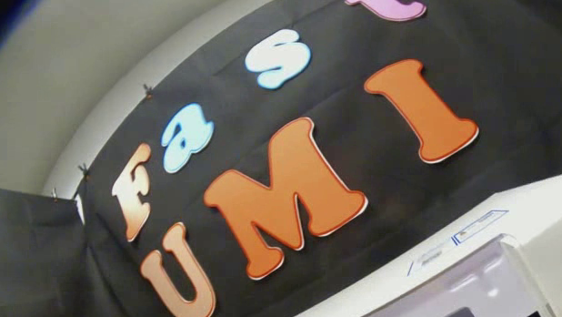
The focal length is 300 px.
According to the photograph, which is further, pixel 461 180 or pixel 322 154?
pixel 322 154

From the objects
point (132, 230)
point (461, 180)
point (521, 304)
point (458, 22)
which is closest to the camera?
point (521, 304)

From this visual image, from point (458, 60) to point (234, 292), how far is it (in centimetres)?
83.9

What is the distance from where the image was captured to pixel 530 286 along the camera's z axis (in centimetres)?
8.5

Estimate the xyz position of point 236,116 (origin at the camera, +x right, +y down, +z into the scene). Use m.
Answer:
(-0.125, -0.133, 0.783)

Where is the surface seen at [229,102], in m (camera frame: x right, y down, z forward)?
(-0.154, -0.184, 0.814)

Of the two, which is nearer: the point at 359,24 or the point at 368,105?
the point at 368,105

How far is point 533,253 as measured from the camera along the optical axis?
88 millimetres

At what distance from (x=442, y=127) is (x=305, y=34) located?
0.51 metres

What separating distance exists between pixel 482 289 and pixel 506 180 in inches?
18.90

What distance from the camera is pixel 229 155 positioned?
2.455ft

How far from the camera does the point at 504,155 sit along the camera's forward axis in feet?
1.52

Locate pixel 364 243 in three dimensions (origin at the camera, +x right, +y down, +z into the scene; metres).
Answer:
(0.164, 0.193, 0.537)

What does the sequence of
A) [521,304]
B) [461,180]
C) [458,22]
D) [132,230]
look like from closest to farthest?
[521,304] < [461,180] < [458,22] < [132,230]

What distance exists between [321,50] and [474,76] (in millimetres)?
396

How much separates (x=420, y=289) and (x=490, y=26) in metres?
0.80

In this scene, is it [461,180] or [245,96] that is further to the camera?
[245,96]

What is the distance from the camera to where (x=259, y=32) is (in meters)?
0.88

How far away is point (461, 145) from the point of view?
509 millimetres

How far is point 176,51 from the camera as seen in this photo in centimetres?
109.1

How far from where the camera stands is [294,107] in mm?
710

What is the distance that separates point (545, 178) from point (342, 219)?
1.483 ft

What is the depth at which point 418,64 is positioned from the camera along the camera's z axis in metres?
0.61
